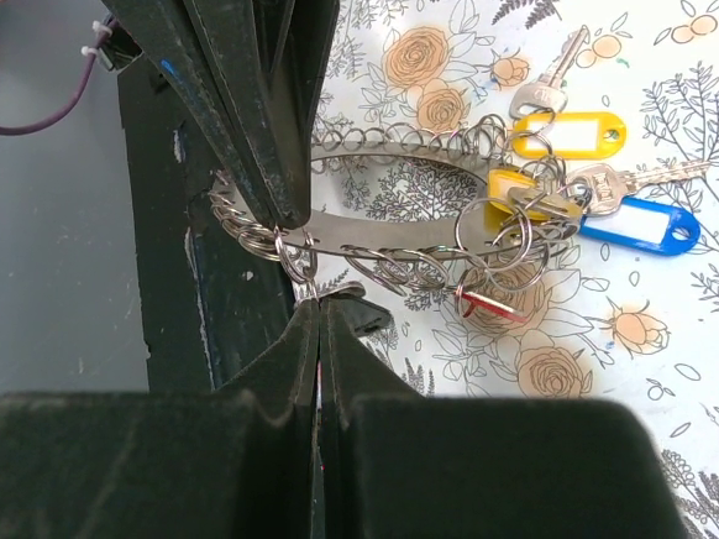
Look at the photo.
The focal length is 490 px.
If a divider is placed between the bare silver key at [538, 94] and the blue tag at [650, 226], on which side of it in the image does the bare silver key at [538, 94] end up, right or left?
left
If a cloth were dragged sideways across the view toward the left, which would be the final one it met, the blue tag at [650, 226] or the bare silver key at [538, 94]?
the bare silver key
